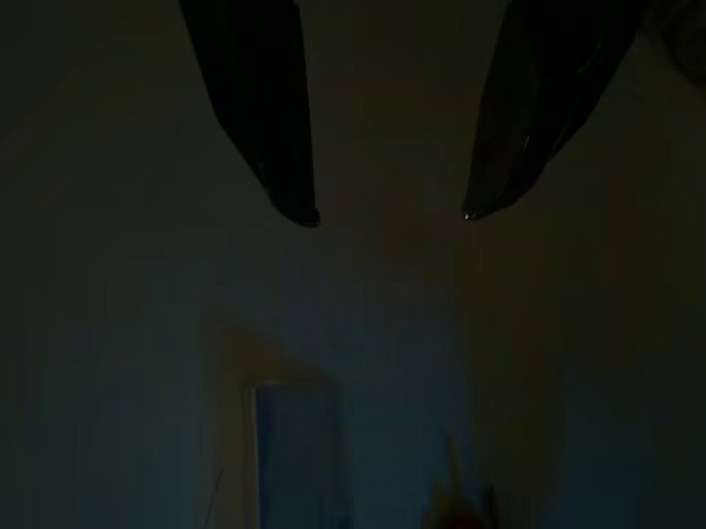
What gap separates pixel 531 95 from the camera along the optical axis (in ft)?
0.240

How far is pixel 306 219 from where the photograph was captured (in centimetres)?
9.7
